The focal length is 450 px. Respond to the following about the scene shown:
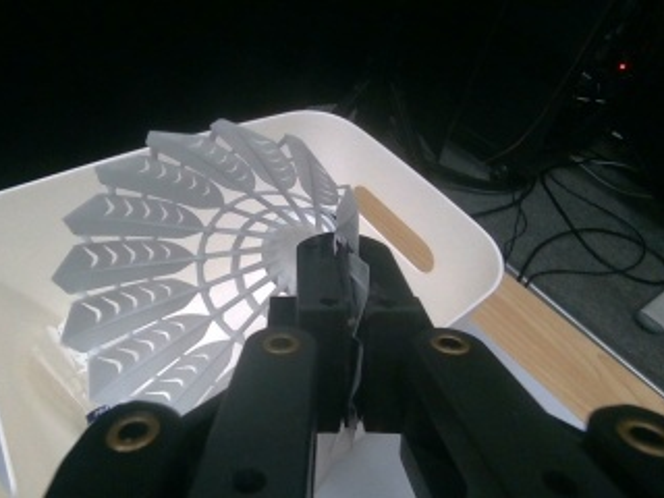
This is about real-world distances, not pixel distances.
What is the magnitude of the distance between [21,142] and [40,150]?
0.153 ft

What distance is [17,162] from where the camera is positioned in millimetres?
1059

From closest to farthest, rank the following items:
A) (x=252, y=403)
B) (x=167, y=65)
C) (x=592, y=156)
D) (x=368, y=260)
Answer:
(x=252, y=403)
(x=368, y=260)
(x=167, y=65)
(x=592, y=156)

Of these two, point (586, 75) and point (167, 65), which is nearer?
point (167, 65)

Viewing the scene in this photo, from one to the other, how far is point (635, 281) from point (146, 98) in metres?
1.498

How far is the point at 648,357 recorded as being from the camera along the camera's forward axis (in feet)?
4.032

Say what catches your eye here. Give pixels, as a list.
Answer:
- white plastic shuttlecock [187,270]

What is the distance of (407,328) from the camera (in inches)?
3.23

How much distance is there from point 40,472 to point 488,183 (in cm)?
160.4

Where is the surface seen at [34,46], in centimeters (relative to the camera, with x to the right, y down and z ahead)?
(-64.3, -43.8, 91.5)

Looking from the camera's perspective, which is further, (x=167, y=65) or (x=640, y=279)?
(x=640, y=279)

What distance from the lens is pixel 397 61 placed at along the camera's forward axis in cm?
140.3

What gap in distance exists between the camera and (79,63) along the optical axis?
3.256ft

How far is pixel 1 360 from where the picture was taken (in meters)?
0.231

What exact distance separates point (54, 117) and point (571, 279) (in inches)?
58.14

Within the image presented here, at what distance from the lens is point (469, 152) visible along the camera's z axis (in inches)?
61.80

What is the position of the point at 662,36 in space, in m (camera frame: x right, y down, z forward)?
(1.090, -0.705, 1.589)

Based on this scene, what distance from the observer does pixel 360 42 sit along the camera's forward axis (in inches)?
56.14
